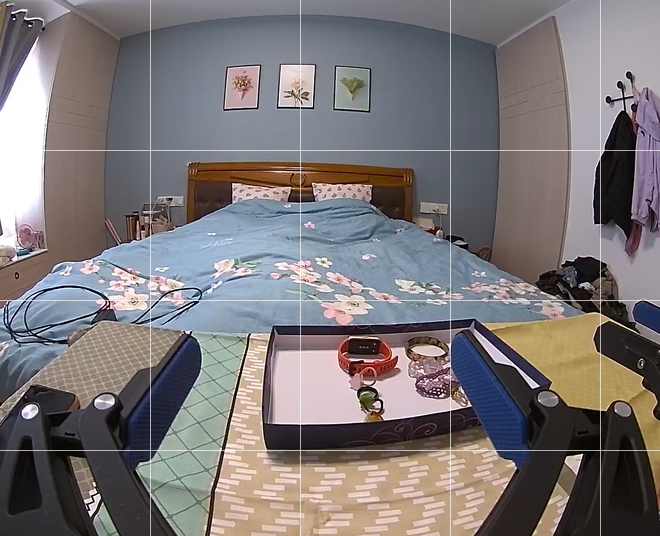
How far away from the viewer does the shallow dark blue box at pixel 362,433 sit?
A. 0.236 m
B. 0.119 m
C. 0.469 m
A

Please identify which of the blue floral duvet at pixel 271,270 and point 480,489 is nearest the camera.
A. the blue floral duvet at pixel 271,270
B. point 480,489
B

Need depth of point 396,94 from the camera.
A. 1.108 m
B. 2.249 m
B

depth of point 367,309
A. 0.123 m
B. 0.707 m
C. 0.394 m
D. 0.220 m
B

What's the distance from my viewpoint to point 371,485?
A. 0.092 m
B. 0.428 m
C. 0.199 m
C

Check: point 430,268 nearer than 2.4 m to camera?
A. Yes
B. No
A

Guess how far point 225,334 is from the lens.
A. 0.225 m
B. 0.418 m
B

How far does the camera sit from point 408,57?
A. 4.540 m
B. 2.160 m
B

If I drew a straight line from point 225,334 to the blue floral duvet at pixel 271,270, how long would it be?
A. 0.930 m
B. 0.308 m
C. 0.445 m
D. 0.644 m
C

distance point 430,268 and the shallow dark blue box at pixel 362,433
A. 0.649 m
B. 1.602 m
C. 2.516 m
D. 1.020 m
D

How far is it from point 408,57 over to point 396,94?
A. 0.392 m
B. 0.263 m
A

